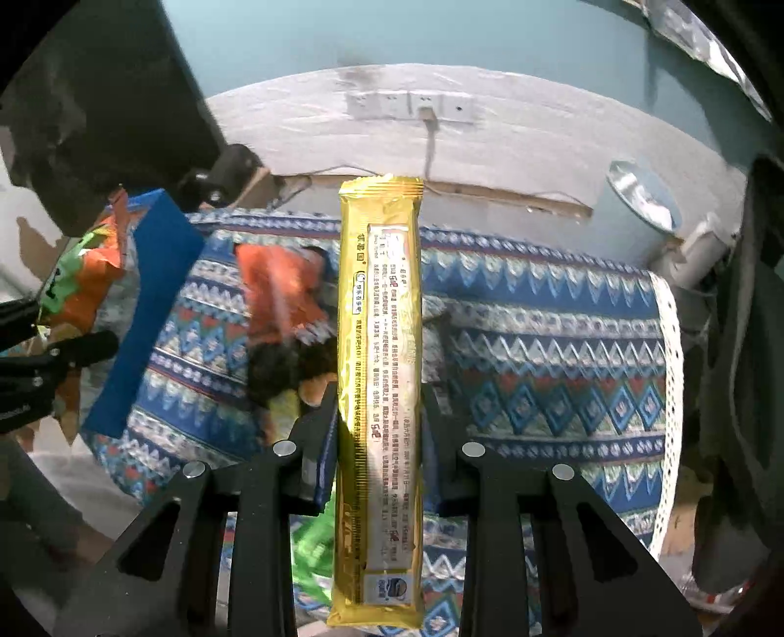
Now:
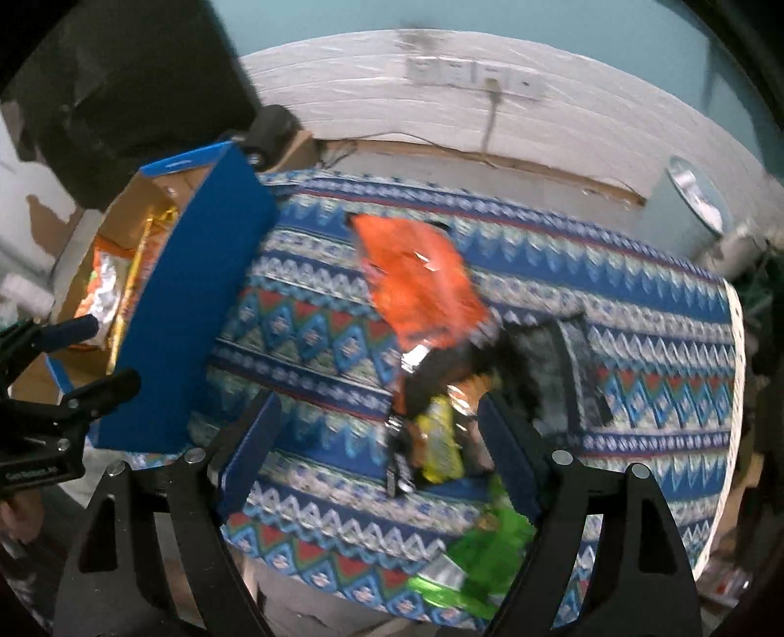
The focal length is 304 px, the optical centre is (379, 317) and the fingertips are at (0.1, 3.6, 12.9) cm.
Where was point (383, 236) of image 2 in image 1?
[252, 261]
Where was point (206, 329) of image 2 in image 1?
[144, 338]
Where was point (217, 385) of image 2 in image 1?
[146, 381]
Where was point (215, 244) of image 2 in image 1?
[149, 271]
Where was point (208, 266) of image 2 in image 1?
[143, 288]
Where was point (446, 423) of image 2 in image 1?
[293, 412]
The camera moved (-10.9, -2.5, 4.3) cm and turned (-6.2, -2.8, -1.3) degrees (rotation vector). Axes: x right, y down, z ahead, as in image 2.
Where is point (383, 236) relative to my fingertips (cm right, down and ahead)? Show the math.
Match in image 1: (252, 261)
Lens distortion: too large to triangulate
Estimated depth ≈ 21.8 cm
Right of the camera = (x - centre x) * depth / focal length = (383 - 379) * 21.8 / 304 = 0.3 cm
Down from the camera = (y - centre y) * depth / focal length = (236 - 317) * 21.8 / 304 = -5.8 cm
Offset = (right, down, depth) - fingertips = (0.3, -5.8, 21.8) - (0.1, 3.6, 12.9) = (0.2, -9.4, 8.9) cm
Between the fingers? no
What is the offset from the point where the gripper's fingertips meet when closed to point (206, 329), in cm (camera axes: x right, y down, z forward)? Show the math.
Match in image 1: (144, 338)
Lens distortion: too large to triangulate
Estimated depth ≈ 26.3 cm
Right of the camera ≈ -17.0 cm
Down from the camera ≈ 1.2 cm
Offset = (right, down, depth) - fingertips = (-17.0, 1.2, 26.3) - (0.1, 3.6, 12.9) = (-17.1, -2.4, 13.4) cm
Between the fingers? no
